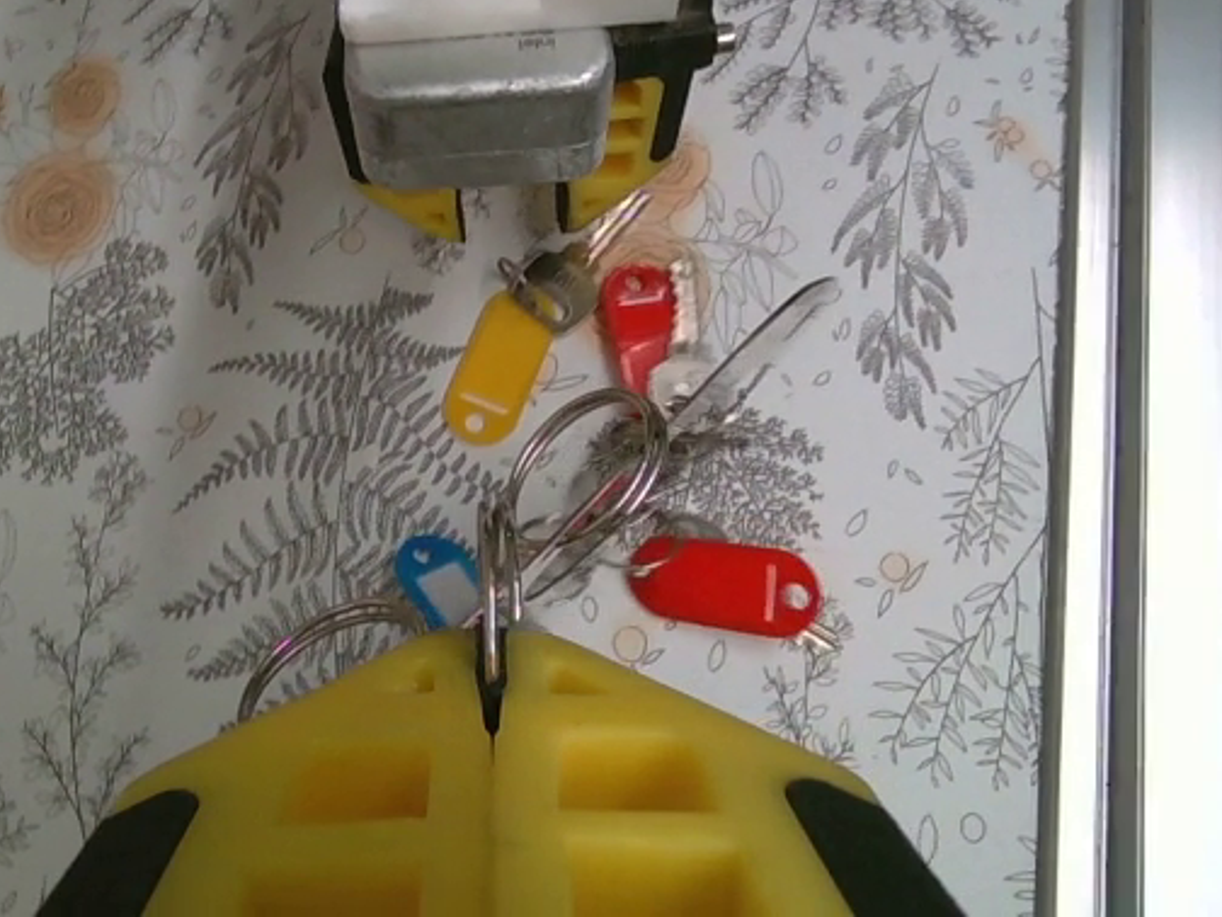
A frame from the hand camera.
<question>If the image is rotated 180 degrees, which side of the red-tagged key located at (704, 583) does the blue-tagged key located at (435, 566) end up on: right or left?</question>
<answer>Right.</answer>
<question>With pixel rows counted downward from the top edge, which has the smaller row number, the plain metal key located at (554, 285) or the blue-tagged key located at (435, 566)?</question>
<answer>The plain metal key.</answer>
